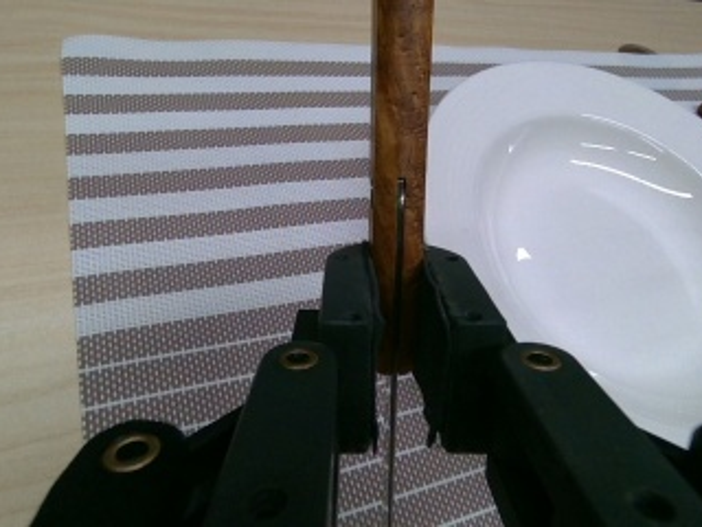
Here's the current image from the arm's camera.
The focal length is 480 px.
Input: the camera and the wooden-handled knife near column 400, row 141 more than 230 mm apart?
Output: no
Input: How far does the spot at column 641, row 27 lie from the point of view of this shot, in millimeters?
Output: ~365 mm
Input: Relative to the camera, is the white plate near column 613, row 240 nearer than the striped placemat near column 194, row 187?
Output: no
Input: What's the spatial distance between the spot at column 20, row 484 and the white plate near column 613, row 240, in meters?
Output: ~0.253 m
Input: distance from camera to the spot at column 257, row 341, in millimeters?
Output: ~172 mm
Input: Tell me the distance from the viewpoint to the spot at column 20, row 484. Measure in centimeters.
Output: ~13.6 cm
